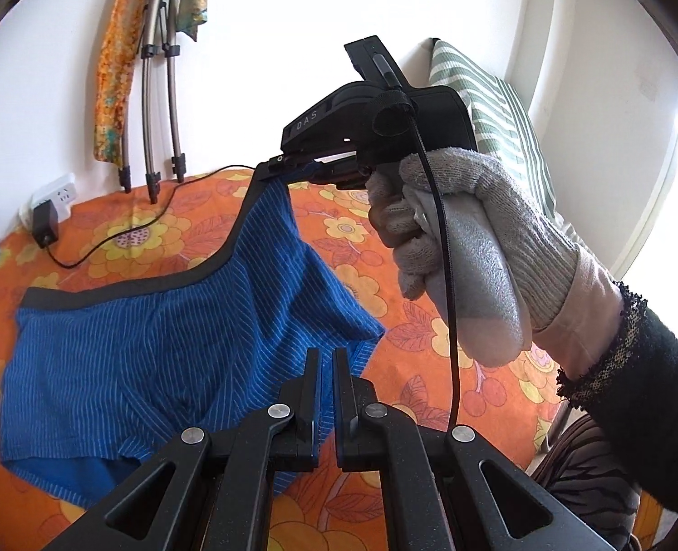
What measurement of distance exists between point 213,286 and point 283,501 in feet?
0.625

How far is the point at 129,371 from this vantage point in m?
0.163

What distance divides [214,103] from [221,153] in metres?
0.104

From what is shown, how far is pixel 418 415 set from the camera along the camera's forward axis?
20.8 centimetres

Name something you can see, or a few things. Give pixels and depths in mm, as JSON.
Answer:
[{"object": "striped pillow", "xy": [491, 109], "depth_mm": 549}, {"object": "orange flowered bedspread", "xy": [423, 345], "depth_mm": 270}]

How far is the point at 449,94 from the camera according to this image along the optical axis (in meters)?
0.121

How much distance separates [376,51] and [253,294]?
21.4cm

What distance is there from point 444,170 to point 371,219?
53 millimetres

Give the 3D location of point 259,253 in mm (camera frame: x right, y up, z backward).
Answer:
(-67, 18, -228)

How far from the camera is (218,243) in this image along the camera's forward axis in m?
0.324

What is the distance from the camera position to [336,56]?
45.0cm

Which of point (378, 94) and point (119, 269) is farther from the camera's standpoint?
point (119, 269)

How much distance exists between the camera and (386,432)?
66mm

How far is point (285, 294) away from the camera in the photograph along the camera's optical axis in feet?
0.752

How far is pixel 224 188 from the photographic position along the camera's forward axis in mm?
440

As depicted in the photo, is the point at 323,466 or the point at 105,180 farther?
the point at 105,180

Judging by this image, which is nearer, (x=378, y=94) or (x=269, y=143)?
(x=378, y=94)

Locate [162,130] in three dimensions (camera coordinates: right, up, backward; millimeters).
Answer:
(-306, 260, -370)
